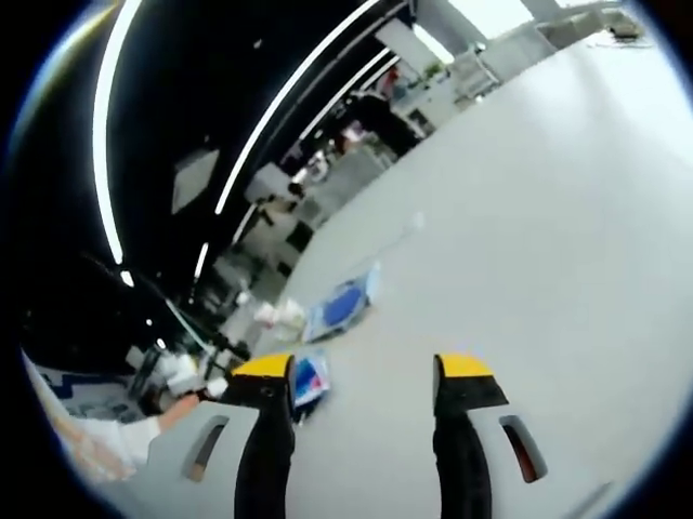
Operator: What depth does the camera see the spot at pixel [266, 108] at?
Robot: Around 3346 mm.
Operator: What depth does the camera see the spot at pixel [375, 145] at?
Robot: Around 2680 mm.
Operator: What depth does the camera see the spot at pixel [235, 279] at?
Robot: Around 4394 mm.
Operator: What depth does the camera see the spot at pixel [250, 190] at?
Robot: Around 4110 mm.
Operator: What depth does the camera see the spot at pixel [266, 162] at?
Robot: Around 4169 mm.
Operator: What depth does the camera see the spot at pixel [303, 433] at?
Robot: Around 276 mm.
